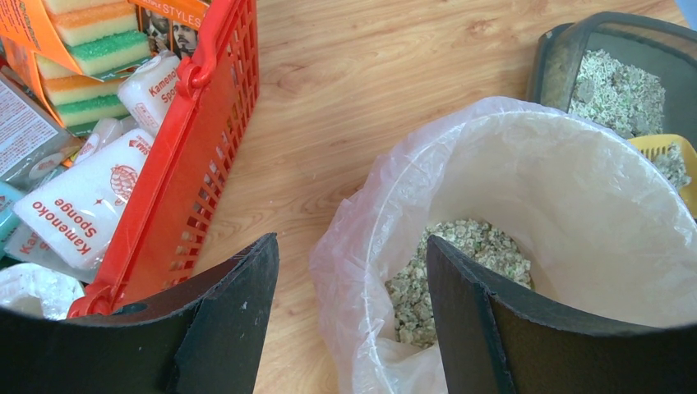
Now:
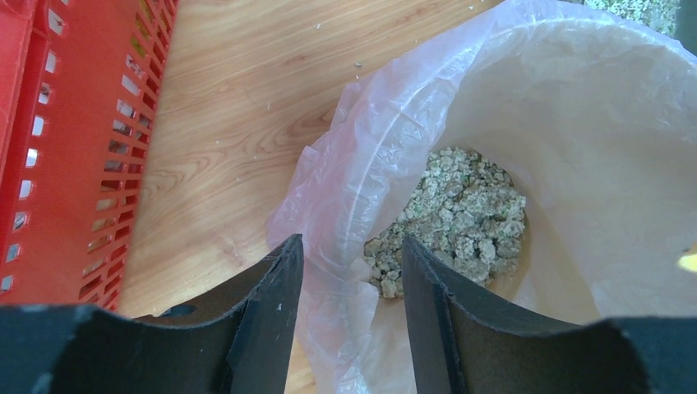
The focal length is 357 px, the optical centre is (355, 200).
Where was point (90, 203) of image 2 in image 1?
[180, 231]
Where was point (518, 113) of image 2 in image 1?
[513, 185]
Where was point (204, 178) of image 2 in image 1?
[256, 230]
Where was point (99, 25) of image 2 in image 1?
[215, 108]
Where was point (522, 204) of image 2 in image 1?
[527, 267]
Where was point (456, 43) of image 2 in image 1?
[449, 122]
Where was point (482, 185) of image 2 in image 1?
[491, 249]
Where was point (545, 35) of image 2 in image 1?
[513, 121]
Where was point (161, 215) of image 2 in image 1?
[218, 257]
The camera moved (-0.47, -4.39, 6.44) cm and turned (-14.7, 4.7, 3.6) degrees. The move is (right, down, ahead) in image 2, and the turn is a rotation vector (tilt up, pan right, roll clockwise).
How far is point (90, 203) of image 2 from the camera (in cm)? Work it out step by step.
Same point in image 1: (180, 231)
Lens distortion: small
Corrected for the turn = (180, 231) rotated by (14.7, -4.7, -3.6) degrees = (140, 151)
Parallax in y = 151 − 203 = -52 px
Pixels from centre = 151 − 200 = -49 px
Depth = (focal length × move down − pixels from centre × move ahead) ÷ parallax = (357 × (-4.39) − (-49) × 6.44) ÷ (-52) = (-1567.23 − (-315.56)) ÷ (-52) = -1251.67 ÷ (-52) = 24.1 cm
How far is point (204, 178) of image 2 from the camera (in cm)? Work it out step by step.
Same point in image 1: (256, 230)
Lens distortion: small
Corrected for the turn = (256, 230) rotated by (14.7, -4.7, -3.6) degrees = (222, 145)
Parallax in y = 145 − 178 = -33 px
Pixels from centre = 145 − 200 = -55 px
Depth = (focal length × move down − pixels from centre × move ahead) ÷ parallax = (357 × (-4.39) − (-55) × 6.44) ÷ (-33) = (-1567.23 − (-354.2)) ÷ (-33) = -1213.03 ÷ (-33) = 36.8 cm
